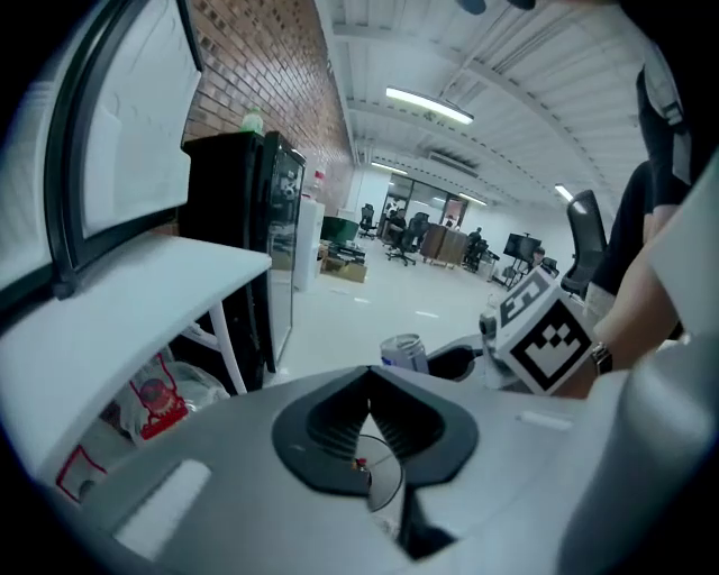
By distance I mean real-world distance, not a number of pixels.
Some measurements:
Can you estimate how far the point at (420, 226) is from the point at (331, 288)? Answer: It's about 243.1 cm.
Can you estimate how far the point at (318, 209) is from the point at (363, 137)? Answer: It's about 373.7 cm.
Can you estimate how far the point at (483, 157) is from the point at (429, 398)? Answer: It's about 464.2 cm.
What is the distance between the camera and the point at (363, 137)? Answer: Maybe 347.7 cm.
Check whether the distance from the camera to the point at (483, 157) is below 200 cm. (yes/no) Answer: no
